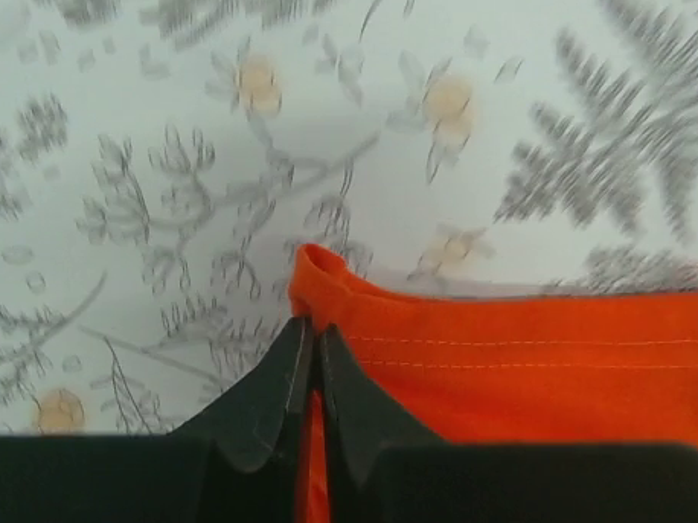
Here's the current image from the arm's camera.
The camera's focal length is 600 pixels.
Q: How far is the point at (218, 359) from where the picture was taken? Report lengths in centimetres.
A: 19.3
Q: Estimate how far from the lens the point at (517, 369) is. Report lengths in centimetres.
A: 17.5
Q: The point at (453, 368) is how far from the camera? Report lengths in centimetres.
A: 17.5
Q: Depth of the point at (642, 218) from the viewer? Report lengths in centimetres.
A: 17.2
